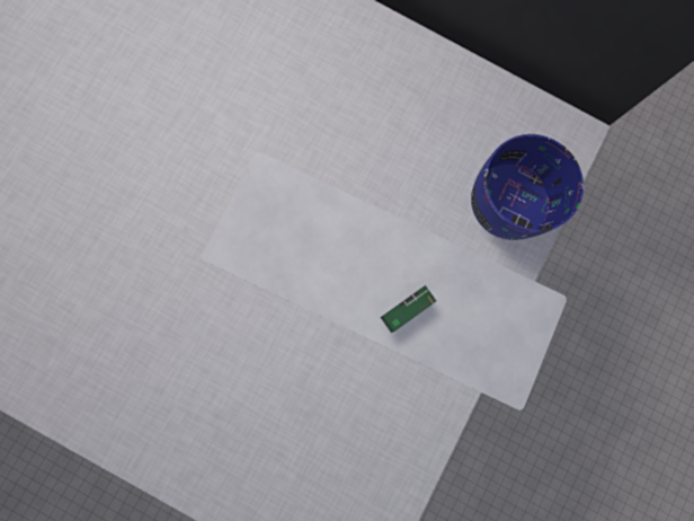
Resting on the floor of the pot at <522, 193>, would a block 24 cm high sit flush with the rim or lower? no
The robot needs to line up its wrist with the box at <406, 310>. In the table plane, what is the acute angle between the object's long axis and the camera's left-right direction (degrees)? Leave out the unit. 35
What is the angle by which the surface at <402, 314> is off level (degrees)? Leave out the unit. 0
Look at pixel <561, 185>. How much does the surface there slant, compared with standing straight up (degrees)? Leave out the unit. 5
